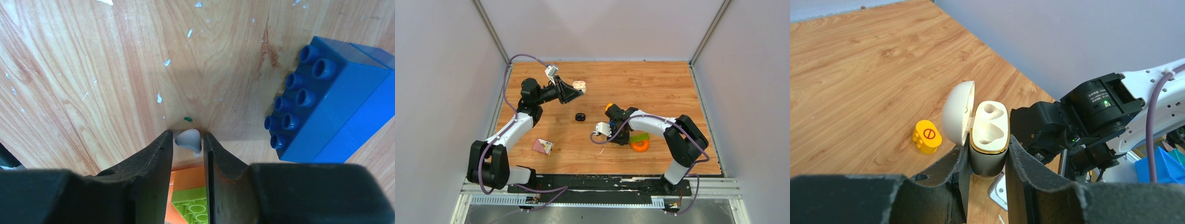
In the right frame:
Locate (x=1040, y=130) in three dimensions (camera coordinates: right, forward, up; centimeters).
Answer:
(6.4, 26.0, -2.2)

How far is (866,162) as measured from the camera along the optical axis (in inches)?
13.33

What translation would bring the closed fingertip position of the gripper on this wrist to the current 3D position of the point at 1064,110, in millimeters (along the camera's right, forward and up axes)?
(110, 145, 23)

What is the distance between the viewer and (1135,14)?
615 millimetres

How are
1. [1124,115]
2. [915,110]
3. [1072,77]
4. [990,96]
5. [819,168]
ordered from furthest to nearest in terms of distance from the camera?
[1072,77]
[990,96]
[915,110]
[819,168]
[1124,115]

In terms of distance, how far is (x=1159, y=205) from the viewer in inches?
1.27

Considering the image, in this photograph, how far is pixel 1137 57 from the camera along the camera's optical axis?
0.675 metres

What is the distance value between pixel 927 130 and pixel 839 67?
0.755ft

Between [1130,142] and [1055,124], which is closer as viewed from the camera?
[1055,124]

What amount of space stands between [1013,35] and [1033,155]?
1.921 feet

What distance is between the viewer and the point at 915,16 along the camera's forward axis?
65.9 cm

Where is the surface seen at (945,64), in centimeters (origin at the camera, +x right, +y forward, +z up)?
(-13.4, 59.6, 14.7)

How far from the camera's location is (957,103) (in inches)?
4.27

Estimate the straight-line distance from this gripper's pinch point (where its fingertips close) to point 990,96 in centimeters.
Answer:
47.0

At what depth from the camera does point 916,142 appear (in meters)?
0.400

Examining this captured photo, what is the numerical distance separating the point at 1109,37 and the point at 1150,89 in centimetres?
49.6

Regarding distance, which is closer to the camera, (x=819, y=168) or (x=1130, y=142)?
(x=819, y=168)

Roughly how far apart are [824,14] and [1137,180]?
112.4 cm

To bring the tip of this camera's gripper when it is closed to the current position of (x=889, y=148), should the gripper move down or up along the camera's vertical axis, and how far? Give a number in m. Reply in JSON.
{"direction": "down", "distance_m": 0.047}

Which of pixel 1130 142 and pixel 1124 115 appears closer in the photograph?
pixel 1124 115

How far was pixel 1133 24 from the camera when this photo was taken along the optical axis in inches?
24.78

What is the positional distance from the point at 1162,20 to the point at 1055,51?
0.318 metres

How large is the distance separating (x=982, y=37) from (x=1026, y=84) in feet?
0.902

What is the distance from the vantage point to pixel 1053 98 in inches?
34.14

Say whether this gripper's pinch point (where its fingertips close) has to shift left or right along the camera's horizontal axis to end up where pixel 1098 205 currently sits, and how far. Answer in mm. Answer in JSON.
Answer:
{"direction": "right", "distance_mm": 19}

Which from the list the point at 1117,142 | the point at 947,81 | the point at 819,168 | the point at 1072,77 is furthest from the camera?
the point at 1072,77

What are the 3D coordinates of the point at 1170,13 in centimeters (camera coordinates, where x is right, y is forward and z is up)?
(52.4, 58.5, 29.4)
